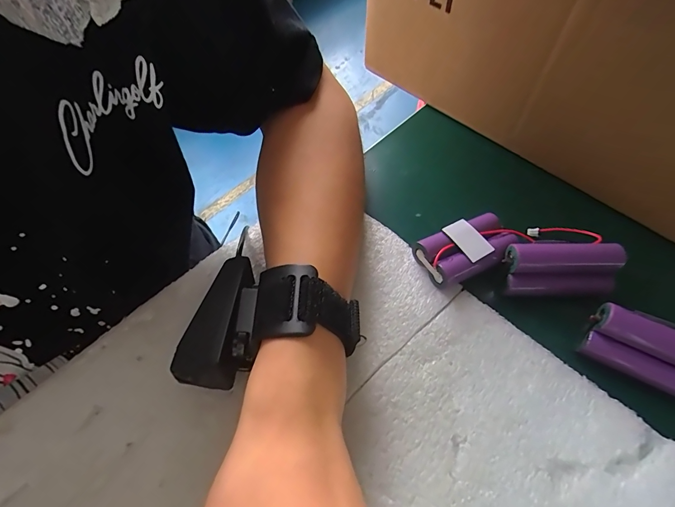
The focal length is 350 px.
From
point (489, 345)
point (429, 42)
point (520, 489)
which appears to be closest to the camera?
point (520, 489)

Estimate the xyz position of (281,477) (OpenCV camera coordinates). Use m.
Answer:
(-0.020, 0.079, 0.125)

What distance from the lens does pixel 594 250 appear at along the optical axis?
0.721ft

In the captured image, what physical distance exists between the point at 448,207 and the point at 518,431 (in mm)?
259

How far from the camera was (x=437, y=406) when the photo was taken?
0.196 meters

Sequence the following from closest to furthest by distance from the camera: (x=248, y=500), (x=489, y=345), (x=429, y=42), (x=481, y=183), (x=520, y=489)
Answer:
(x=248, y=500), (x=520, y=489), (x=489, y=345), (x=429, y=42), (x=481, y=183)

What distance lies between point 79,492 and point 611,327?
29.7 cm

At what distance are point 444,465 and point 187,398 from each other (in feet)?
0.474

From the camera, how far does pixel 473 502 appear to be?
0.573ft

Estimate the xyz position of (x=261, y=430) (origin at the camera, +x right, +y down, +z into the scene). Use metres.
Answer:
(-0.029, 0.068, 0.136)

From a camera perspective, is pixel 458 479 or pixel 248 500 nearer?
pixel 248 500

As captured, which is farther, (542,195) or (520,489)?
(542,195)

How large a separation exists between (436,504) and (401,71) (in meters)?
0.333

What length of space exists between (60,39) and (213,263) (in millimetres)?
142

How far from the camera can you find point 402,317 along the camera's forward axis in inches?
8.68

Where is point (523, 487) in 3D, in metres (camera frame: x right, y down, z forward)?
(0.092, 0.116, 0.176)

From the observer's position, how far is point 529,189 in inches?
12.19

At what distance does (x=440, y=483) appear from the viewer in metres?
0.179

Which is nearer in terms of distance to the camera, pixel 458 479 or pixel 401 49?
pixel 458 479

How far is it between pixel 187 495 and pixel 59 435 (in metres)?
0.078

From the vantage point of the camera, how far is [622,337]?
0.661 ft

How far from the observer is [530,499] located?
17.3cm

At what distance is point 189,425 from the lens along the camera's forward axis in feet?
0.641
